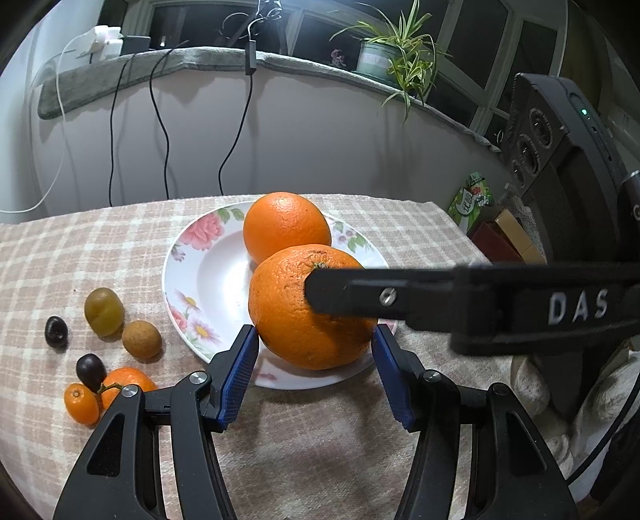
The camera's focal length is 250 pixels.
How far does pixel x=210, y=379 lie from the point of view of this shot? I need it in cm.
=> about 7.4 cm
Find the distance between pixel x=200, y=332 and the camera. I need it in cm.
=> about 12.9 cm
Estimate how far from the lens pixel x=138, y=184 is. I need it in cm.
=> about 36.8 cm
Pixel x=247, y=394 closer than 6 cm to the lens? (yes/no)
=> no
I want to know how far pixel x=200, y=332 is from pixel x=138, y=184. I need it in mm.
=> about 416 mm
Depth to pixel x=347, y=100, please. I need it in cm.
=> about 40.9 cm
